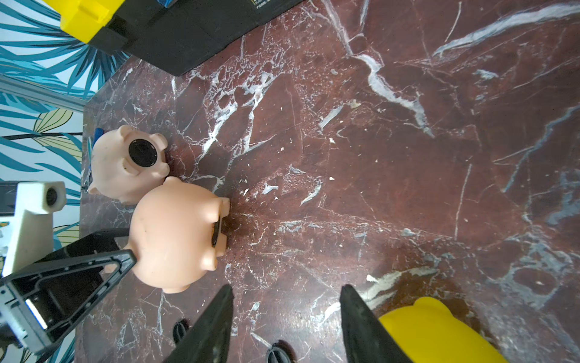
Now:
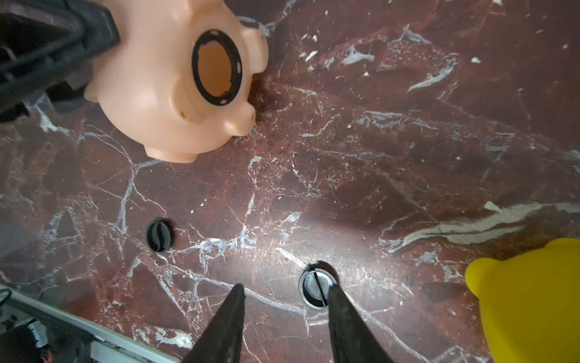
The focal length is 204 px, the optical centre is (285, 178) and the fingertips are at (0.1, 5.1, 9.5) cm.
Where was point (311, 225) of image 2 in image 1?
[267, 311]
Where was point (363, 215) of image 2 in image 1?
[296, 298]
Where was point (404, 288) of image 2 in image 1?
[335, 355]
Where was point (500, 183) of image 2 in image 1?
[370, 260]
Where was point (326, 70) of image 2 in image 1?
[255, 199]
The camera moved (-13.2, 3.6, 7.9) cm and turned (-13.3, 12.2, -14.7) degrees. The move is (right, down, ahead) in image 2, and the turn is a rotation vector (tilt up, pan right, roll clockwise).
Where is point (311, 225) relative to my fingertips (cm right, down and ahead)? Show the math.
Match in image 1: (267, 311)
Lens distortion: small
With the camera's turn undone = (267, 311) rotated by (13.3, -12.2, 14.7) degrees = (200, 244)
Shift in x = 200 - 311 = -111 px
Pixels from centre = 200 - 285 = -85 px
Depth = (focal length * move right - pixels from centre * move ahead) / shift = (204 * (-13.2) - (-85) * 7.9) / (-111) = (-2692.8 - (-671.5)) / (-111) = -2021.3 / (-111) = 18.2 cm
Right of the camera ≈ 2.4 cm
Down from the camera ≈ 3.9 cm
Offset = (right, down, depth) - fingertips = (2.4, 3.9, 18.2) - (0.1, 5.1, 9.5) = (2.3, -1.2, 8.7) cm
Between the fingers? no
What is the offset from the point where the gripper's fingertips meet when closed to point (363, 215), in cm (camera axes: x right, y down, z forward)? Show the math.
Match in image 1: (296, 298)
Lens distortion: small
With the camera's turn undone = (296, 298) rotated by (13.3, -12.2, 14.7) degrees = (231, 237)
Shift in x = 231 - 363 = -132 px
Pixels from centre = 231 - 285 = -54 px
Depth = (focal length * move right - pixels from centre * move ahead) / shift = (204 * (-13.2) - (-54) * 7.9) / (-132) = (-2692.8 - (-426.6)) / (-132) = -2266.2 / (-132) = 17.2 cm
Right of the camera ≈ 6.6 cm
Down from the camera ≈ 2.9 cm
Offset = (right, down, depth) - fingertips = (6.6, 2.9, 17.2) - (0.1, 5.1, 9.5) = (6.5, -2.2, 7.7) cm
Between the fingers? no
